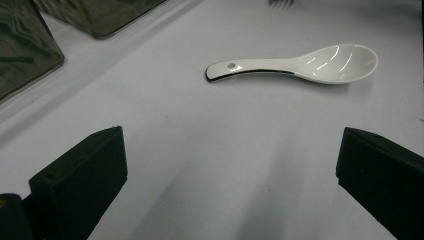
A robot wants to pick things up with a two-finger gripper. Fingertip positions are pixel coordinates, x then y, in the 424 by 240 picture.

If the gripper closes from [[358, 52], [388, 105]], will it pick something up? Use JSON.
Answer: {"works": false, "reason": "slips"}

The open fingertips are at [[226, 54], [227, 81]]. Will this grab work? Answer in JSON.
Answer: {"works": false, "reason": "off_balance"}

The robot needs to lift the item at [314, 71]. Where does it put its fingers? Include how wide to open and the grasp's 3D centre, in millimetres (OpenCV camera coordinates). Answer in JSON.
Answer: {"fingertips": [[281, 57], [293, 94]], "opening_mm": 44, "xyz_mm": [62, -38, 180]}

